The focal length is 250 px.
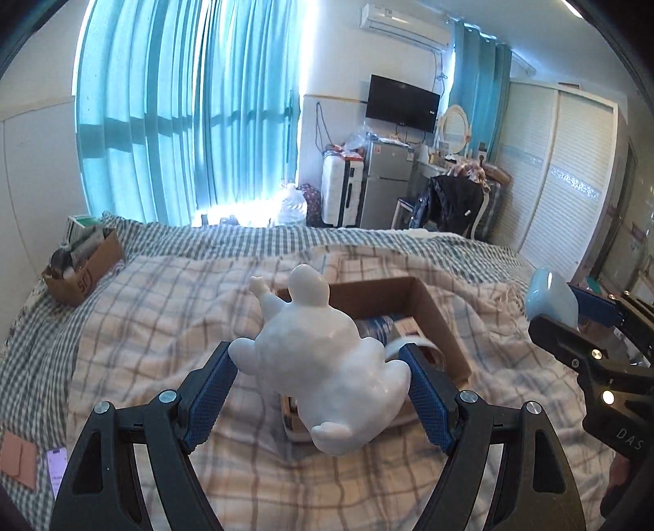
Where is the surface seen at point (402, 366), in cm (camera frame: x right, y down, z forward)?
(3.3, 3.4, 9.0)

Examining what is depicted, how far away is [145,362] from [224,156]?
7.335ft

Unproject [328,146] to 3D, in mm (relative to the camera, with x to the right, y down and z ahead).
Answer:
(93, -1189, 2028)

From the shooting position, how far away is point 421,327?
0.355 metres

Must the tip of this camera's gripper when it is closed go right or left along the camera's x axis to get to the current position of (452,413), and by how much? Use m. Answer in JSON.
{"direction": "right", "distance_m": 0.043}

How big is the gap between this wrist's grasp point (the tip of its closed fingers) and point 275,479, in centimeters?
21.0

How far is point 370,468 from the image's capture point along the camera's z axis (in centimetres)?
24.9

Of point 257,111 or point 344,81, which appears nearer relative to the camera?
point 344,81

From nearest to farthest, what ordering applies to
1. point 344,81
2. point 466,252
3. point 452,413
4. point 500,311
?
point 452,413
point 500,311
point 466,252
point 344,81

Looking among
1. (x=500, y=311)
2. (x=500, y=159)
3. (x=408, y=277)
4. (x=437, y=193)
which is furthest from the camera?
(x=500, y=159)

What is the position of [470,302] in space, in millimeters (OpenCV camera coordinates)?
(311, 47, 445)

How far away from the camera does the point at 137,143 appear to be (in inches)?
34.99

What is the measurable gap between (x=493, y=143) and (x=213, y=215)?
3097mm

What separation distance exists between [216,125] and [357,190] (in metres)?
1.404

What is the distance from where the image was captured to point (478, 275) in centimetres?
55.3

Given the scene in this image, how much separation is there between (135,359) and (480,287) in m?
0.672

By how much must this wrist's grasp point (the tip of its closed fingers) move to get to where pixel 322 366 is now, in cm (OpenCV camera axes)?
(0.2, -0.6, -4.9)

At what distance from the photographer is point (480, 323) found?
1.280 ft

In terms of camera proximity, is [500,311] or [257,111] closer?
[500,311]

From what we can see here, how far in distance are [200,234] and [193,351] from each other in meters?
0.379

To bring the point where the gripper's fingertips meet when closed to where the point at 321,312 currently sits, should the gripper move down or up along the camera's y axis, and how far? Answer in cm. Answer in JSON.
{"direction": "up", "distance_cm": 2.3}

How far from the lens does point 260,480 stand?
0.661 ft

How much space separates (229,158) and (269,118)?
0.528m

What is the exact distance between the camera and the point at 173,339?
0.335m

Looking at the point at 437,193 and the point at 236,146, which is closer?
the point at 437,193

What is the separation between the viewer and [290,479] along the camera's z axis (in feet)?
0.726

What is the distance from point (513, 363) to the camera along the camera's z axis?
0.324 metres
